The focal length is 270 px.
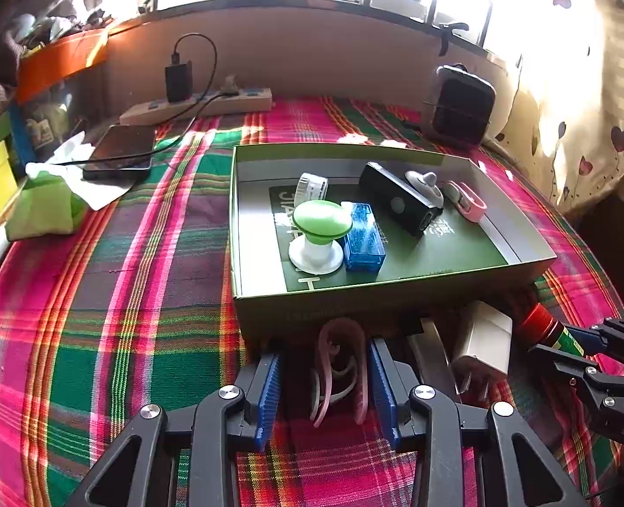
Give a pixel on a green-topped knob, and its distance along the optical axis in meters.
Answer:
(320,222), 0.143 meters

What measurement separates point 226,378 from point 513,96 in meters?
0.72

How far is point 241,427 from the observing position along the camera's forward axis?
65 millimetres

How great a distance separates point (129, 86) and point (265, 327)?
59.7cm

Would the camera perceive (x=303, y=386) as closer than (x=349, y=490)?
No

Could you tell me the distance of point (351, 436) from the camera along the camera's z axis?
9.8cm

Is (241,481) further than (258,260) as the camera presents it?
No

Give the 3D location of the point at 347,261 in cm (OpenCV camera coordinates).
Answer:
(2.1, 0.4, 15.7)

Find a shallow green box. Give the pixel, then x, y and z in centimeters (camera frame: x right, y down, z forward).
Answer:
(412, 298), at (5.1, 2.3, 12.8)

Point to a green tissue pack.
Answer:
[46, 211]

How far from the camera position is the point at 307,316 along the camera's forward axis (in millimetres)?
118

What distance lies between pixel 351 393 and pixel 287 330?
4.3cm

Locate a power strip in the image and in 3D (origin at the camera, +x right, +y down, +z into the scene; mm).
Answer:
(203, 104), at (-168, -231, 344)

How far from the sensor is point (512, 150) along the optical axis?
0.50 metres

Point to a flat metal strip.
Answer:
[432, 351]

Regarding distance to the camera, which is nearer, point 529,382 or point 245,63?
point 529,382

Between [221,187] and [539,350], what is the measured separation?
0.26m

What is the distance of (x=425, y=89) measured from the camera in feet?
1.55

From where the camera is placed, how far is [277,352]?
102 millimetres

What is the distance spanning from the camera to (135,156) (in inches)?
8.63

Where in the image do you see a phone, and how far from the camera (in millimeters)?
(120,152), 221 millimeters

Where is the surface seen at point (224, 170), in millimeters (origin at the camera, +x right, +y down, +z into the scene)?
(-81, -77, 230)

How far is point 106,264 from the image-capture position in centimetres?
14.9
